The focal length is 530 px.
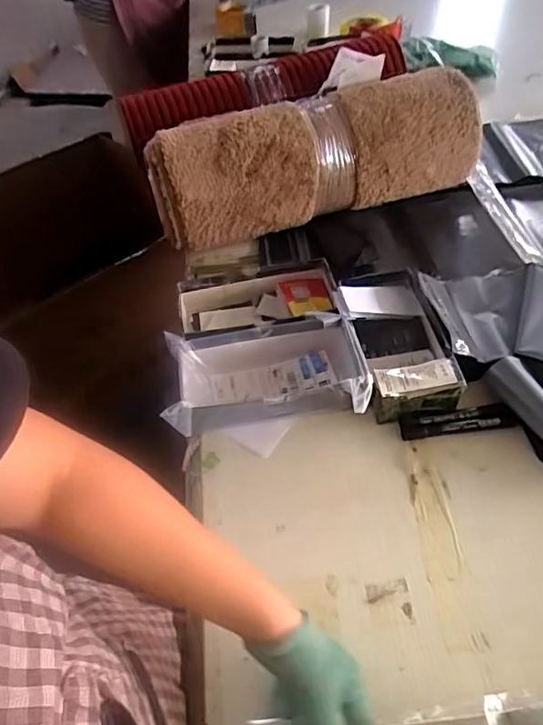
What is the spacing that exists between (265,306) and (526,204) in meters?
0.509

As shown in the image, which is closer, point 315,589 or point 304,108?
point 315,589

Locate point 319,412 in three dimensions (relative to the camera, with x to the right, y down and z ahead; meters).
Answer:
(0.060, 0.063, 0.668)

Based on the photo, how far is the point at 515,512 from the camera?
1.923 ft

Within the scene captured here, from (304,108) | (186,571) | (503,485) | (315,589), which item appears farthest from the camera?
(304,108)

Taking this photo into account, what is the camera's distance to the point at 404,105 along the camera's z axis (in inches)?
32.92

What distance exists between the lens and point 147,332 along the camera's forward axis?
1378mm

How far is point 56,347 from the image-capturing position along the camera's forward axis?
146.6cm

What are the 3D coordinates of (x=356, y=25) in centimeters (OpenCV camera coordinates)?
(21.9, -87.5, 140.6)

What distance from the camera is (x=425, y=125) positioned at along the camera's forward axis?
839 millimetres

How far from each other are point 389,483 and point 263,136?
53.7 centimetres

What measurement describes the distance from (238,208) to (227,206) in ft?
0.059

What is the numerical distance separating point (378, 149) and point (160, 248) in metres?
0.631

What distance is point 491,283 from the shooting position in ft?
2.589

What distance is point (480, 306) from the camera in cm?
75.8

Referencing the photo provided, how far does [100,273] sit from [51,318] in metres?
0.237

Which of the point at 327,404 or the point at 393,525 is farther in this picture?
the point at 327,404

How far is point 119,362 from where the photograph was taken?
1432mm

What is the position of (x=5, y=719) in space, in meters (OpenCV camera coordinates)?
(-0.110, 0.148, 0.214)

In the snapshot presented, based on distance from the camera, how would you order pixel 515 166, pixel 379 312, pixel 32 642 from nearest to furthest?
1. pixel 32 642
2. pixel 379 312
3. pixel 515 166

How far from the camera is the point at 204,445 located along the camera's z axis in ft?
2.158

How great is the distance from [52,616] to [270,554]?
33.4 cm

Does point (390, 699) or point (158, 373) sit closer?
point (390, 699)
